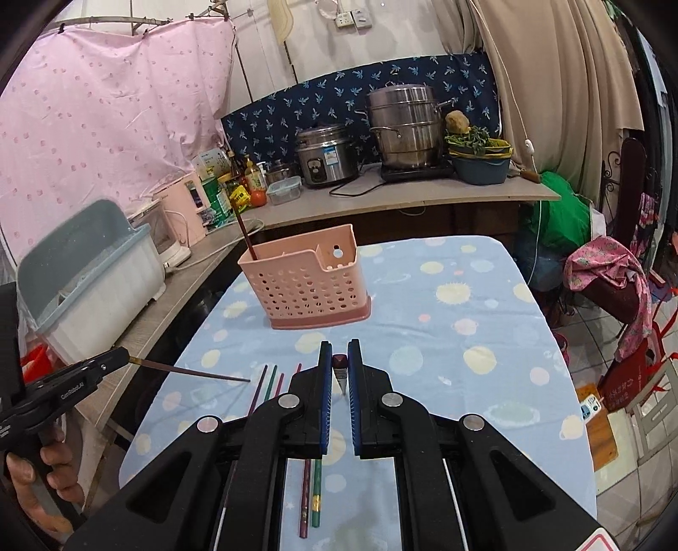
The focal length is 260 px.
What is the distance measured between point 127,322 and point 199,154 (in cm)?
100.9

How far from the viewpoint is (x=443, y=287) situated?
0.449 m

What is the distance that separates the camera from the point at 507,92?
745 mm

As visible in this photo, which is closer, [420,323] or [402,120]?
[420,323]

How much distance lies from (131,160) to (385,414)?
1.116 m

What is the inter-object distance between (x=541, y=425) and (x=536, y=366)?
0.088 meters

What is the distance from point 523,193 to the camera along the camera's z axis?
65.9 cm

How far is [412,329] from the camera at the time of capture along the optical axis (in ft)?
1.285

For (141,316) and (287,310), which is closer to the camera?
(287,310)

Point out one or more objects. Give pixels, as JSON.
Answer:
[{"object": "dark brown chopstick", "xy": [191, 372]}]

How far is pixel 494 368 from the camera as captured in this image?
0.293m

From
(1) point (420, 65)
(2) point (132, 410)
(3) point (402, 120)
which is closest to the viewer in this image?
(2) point (132, 410)

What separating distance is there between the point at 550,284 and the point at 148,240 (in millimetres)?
1488

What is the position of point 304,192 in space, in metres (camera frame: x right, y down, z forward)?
(-0.163, -0.413, 1.113)

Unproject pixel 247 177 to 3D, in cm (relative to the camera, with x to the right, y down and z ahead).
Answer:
(-46.8, -53.6, 117.9)

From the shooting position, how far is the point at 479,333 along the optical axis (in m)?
0.346

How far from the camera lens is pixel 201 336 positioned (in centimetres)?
51.2

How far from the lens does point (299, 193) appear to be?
1039mm
